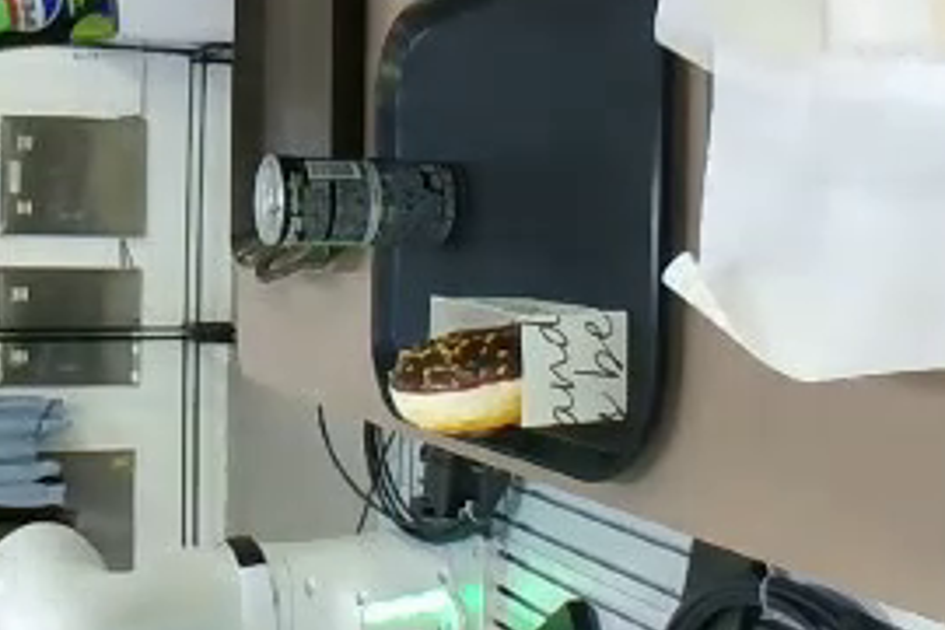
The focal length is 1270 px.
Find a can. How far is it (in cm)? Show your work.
Pixel: (313, 201)
Opposite edges: (253, 198), (456, 209)
Size in the image = √((456 - 253)² + (209 - 198)²) = 203 px
Physical size ≈ 12.4 cm
Distance from the camera = focal length × physical size / size in the image = 1270 × 12.4 / 203 = 77.6 cm
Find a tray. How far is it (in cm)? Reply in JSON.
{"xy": [530, 85], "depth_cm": 65.8}
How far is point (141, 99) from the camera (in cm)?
422.8
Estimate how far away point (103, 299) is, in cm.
421.9
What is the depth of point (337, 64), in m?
0.913
